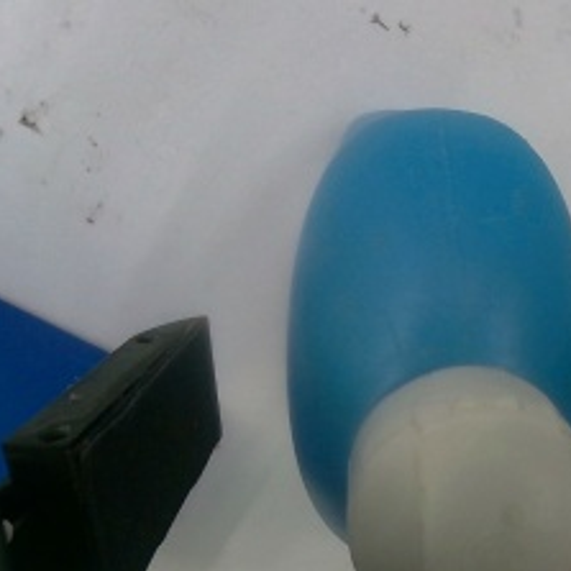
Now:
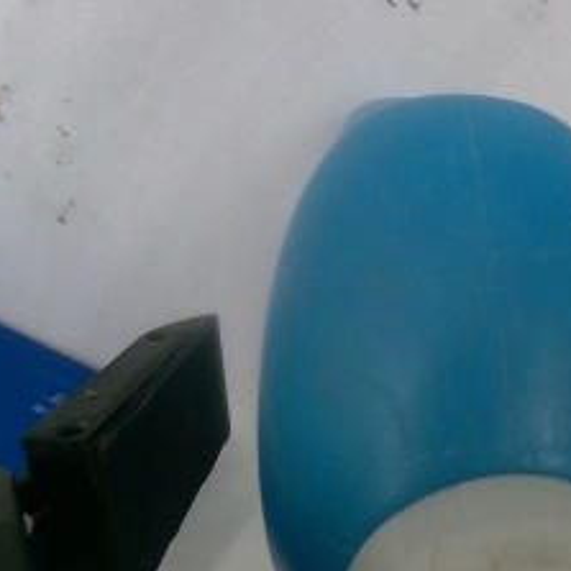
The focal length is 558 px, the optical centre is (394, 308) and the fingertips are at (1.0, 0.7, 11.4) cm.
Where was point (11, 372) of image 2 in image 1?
[47, 358]
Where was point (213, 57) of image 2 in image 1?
[228, 75]
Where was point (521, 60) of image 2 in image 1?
[500, 75]
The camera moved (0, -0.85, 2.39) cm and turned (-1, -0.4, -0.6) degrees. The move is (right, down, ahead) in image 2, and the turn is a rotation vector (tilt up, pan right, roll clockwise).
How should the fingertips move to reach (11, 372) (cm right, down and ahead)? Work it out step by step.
Same point in image 1: (47, 358)
Lens distortion: small
Corrected for the turn = (47, 358) rotated by (1, 0.4, 0.6) degrees = (52, 344)
Shift in x = 52 − 11 = 41 px
Pixels from centre = 52 − 394 = -342 px
Depth = (focal length × move right − pixels from centre × move ahead) / shift = (558 × 0 − (-342) × 2.39) / 41 = (0 − (-817.38)) / 41 = 817.38 / 41 = 19.9 cm
Right of the camera = (x − centre x) × depth / focal length = (11 − 394) × 19.9 / 558 = -13.7 cm
Down from the camera = (y − centre y) × depth / focal length = (372 − 308) × 19.9 / 558 = 2.3 cm
From the fingertips = (right, down, depth) − fingertips = (-13.7, 2.3, 19.9) − (1.0, 0.7, 11.4) = (-14.7, 1.6, 8.5) cm
Is that point where the fingertips would close? no
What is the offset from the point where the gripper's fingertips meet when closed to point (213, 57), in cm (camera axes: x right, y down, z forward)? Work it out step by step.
Same point in image 1: (228, 75)
Lens distortion: small
Corrected for the turn = (228, 75) rotated by (1, 0.4, 0.6) degrees = (234, 62)
Shift in x = 234 − 213 = 21 px
Pixels from centre = 234 − 394 = -160 px
Depth = (focal length × move right − pixels from centre × move ahead) / shift = (558 × 0 − (-160) × 2.39) / 21 = (0 − (-382.4)) / 21 = 382.4 / 21 = 18.2 cm
Right of the camera = (x − centre x) × depth / focal length = (213 − 394) × 18.2 / 558 = -5.9 cm
Down from the camera = (y − centre y) × depth / focal length = (57 − 308) × 18.2 / 558 = -8.2 cm
From the fingertips = (right, down, depth) − fingertips = (-5.9, -8.2, 18.2) − (1.0, 0.7, 11.4) = (-6.9, -8.9, 6.8) cm
Is that point where the fingertips would close? no
